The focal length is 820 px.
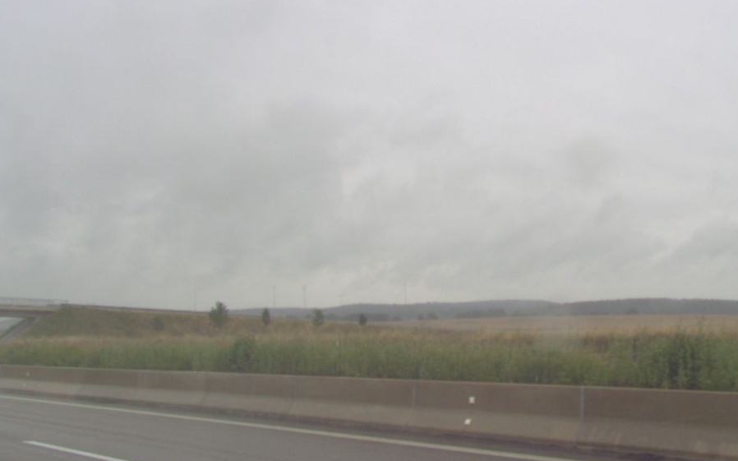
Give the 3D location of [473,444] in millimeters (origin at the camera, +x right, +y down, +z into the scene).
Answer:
(1603, 3200, 12304)

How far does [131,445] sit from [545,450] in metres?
6.23

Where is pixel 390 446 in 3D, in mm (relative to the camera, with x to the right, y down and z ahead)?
(314, 3059, 11794)

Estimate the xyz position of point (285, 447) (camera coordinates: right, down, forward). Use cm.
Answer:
(-121, 308, 1198)

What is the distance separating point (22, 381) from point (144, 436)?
16204mm

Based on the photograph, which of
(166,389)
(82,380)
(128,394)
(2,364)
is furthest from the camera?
(2,364)

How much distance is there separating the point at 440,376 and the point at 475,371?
2.57 feet

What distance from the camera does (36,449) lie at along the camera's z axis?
12.5 m

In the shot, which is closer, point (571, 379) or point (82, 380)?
point (571, 379)

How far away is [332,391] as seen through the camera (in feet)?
50.8

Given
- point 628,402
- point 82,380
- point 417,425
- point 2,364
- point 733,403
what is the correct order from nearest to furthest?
point 733,403 → point 628,402 → point 417,425 → point 82,380 → point 2,364

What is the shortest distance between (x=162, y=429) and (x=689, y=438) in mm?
9495

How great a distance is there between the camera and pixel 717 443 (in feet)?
30.9

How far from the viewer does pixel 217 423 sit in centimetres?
1613

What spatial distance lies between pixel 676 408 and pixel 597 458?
1.30 m

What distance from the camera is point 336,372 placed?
15937mm

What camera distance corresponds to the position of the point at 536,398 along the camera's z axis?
11.7 metres

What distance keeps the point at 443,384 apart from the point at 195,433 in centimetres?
445

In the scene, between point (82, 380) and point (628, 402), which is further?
point (82, 380)

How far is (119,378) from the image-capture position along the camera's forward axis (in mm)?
22576

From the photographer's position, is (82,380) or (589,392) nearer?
(589,392)

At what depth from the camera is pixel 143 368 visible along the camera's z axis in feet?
77.3

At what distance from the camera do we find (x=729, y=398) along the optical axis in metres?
9.42
